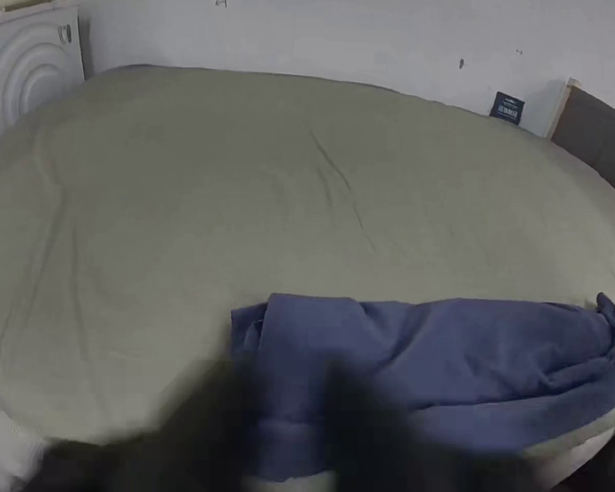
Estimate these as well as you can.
[INFO] lens-to-point at 79,322 distance (centimetres): 21.6
[INFO] the point at 264,203 camera distance (centimetres): 36.6
[INFO] the point at 448,96 minus the point at 226,238 depth (centimetres): 73.3
[INFO] the point at 219,28 or the point at 195,135 nearer camera: point at 195,135
[INFO] the point at 219,28 → the point at 195,135 length (centimetres): 74.5
